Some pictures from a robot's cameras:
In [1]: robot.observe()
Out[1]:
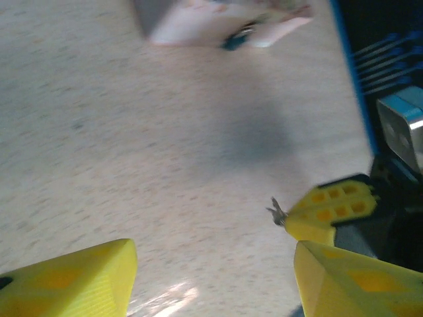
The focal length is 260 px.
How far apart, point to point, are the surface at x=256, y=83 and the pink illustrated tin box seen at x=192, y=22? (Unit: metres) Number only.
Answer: 0.157
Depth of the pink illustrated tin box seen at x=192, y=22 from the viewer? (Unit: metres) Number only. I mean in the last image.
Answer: 0.270
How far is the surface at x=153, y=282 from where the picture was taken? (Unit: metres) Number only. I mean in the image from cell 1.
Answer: 0.241
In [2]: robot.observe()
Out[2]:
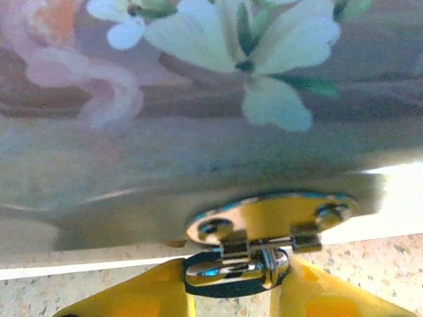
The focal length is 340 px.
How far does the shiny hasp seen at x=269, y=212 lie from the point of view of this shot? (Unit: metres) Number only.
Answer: 0.061
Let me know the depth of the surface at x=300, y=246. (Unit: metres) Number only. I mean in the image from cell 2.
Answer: 0.069
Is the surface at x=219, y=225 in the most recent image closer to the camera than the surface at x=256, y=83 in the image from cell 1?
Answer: Yes.
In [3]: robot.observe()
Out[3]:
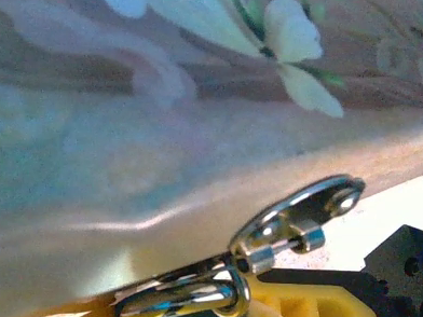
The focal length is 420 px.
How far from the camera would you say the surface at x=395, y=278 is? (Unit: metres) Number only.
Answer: 0.151
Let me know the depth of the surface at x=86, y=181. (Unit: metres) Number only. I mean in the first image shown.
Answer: 0.222
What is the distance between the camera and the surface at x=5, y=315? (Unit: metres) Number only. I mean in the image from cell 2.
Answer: 0.141
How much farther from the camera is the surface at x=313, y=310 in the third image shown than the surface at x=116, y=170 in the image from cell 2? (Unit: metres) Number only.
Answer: 0.071
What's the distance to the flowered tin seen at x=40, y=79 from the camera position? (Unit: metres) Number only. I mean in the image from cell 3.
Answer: 0.057
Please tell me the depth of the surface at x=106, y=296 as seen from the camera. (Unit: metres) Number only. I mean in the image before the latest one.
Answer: 0.072
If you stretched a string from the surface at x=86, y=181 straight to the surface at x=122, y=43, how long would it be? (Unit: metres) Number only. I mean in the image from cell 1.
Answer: 0.150
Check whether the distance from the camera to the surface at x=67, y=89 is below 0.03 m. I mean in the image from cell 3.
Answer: No.
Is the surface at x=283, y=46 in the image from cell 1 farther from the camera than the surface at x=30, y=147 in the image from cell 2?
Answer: Yes.
